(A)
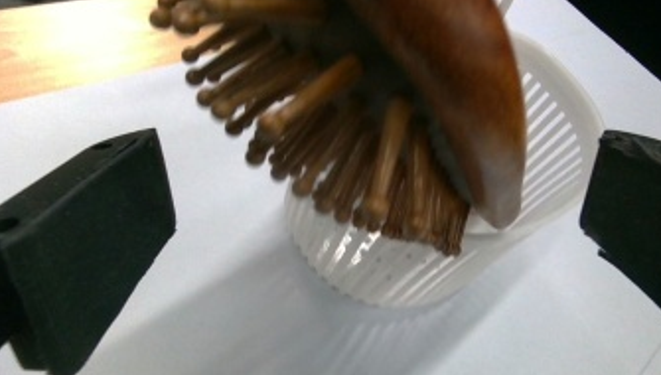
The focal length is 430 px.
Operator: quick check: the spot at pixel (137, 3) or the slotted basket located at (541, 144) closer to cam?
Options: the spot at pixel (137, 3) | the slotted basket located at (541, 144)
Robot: the slotted basket located at (541, 144)
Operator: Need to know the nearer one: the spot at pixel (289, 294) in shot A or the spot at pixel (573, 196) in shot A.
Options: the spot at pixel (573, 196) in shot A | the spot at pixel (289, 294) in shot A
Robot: the spot at pixel (573, 196) in shot A
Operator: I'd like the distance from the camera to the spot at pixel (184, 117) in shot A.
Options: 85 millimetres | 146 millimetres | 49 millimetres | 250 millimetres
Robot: 250 millimetres
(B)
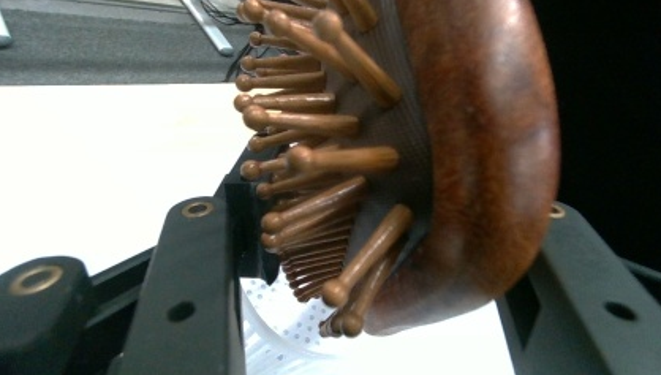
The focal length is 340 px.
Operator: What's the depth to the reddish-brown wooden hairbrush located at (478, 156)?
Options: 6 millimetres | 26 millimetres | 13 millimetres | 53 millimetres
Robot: 53 millimetres
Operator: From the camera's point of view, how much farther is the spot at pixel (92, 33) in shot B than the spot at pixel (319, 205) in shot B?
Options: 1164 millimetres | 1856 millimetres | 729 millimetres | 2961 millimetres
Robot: 1164 millimetres
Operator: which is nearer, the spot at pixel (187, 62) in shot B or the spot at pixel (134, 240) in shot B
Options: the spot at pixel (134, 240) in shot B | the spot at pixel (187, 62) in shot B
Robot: the spot at pixel (134, 240) in shot B
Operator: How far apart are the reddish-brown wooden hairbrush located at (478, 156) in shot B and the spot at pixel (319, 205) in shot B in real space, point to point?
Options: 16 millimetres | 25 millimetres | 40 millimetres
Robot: 40 millimetres
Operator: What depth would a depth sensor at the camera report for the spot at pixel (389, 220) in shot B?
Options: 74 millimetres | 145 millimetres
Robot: 74 millimetres
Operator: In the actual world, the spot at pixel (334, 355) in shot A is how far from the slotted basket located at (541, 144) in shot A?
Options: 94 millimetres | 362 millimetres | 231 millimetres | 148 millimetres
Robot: 148 millimetres
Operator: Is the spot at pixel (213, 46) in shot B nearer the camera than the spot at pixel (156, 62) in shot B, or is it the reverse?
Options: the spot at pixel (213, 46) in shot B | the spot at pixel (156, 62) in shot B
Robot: the spot at pixel (156, 62) in shot B
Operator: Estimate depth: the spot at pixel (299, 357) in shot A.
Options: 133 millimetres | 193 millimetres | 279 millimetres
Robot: 193 millimetres
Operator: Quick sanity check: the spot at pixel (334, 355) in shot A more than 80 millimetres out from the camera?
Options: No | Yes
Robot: Yes
